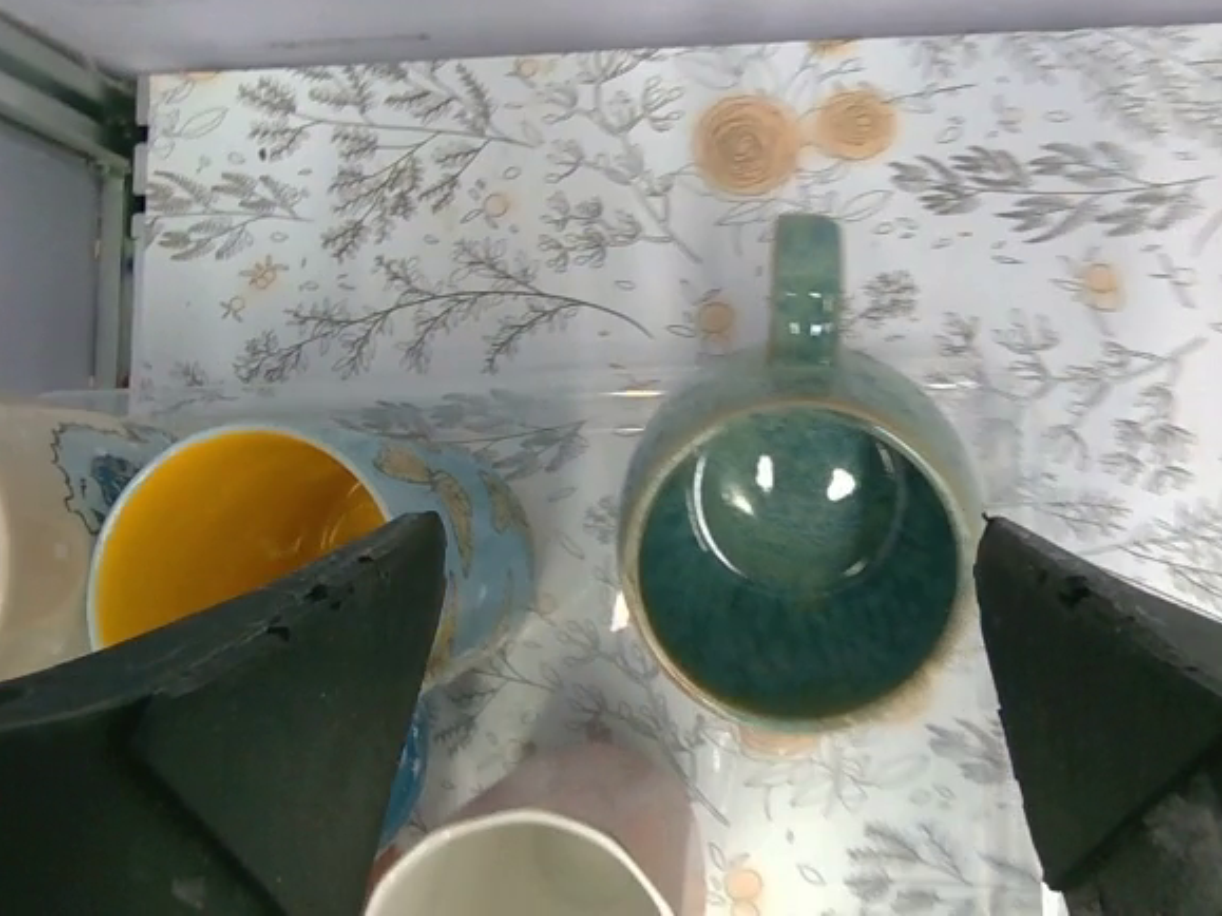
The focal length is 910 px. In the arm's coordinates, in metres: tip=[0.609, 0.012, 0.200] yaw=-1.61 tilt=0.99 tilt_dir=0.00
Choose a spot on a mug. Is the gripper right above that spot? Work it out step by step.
Mug: pixel (800, 516)
Going straight down, the gripper lands at: (738, 527)
Gap right in the image ≈ 0.021 m
Gap up in the image ≈ 0.004 m
Image right, in the arm's axes = (cos(yaw), sin(yaw)) = (cos(-1.61), sin(-1.61)) = (-0.039, -0.999)
Image up, in the arm's axes = (-sin(yaw), cos(yaw)) = (0.999, -0.039)
Move = gap right · image right + gap up · image up = 0.021 · (-0.039, -0.999) + 0.004 · (0.999, -0.039) = (0.003, -0.021) m
Goal = tip + move = (0.609, 0.012) + (0.003, -0.021) = (0.612, -0.009) m
Length of the move = √(0.003² + (-0.021)²) = 0.021 m
Lined up (within 0.02 m)? 0.021 ≥ 0.02, so no
